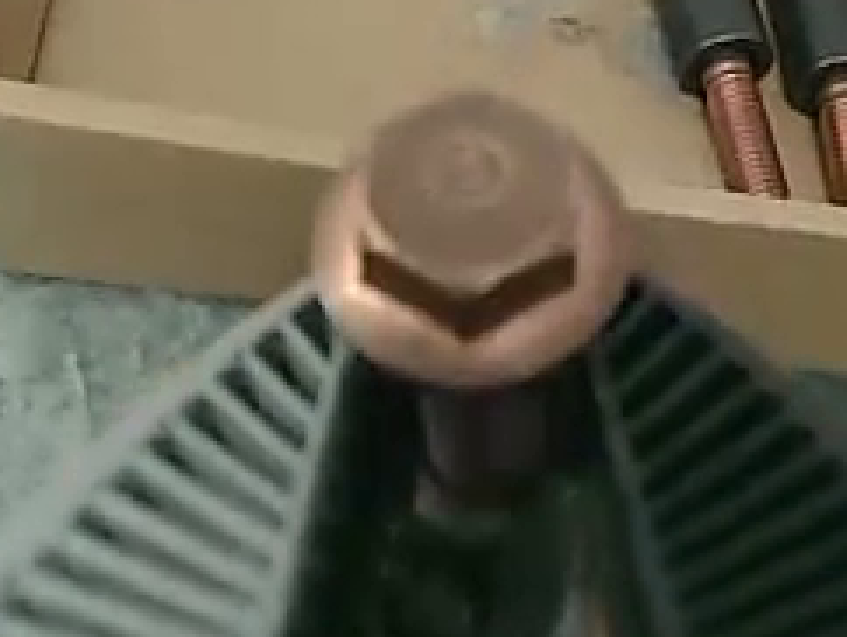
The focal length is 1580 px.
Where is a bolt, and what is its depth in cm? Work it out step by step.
Location: (467, 236)
Edge pixels: (371, 359), (614, 193)
Size in pixels = sqrt((614 - 371)^2 + (359 - 193)^2) = 294 px
Actual size ≈ 2.1 cm
Distance = focal length * actual size / size in pixels = 1580 * 2.1 / 294 = 11.3 cm
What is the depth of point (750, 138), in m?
0.296
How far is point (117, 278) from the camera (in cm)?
24.4
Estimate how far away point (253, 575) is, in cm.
9.1
